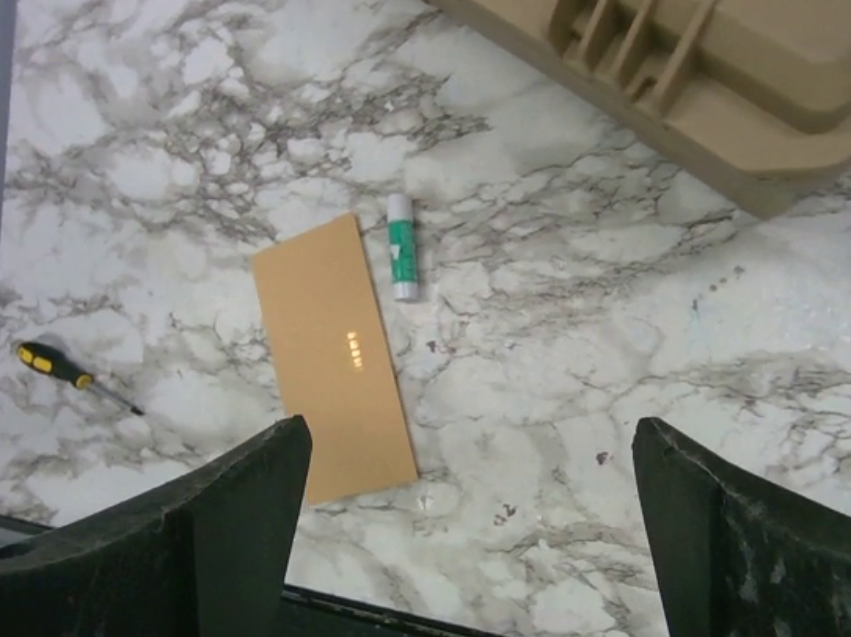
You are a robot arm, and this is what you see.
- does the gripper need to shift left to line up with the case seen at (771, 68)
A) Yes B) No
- B
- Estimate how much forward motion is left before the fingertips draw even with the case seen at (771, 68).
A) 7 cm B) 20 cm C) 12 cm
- C
